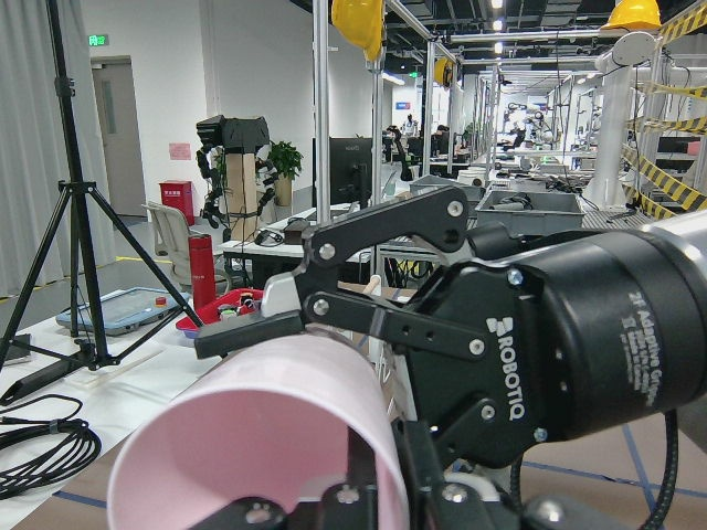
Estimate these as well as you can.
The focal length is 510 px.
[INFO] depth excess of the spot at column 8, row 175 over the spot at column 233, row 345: 138.5 in
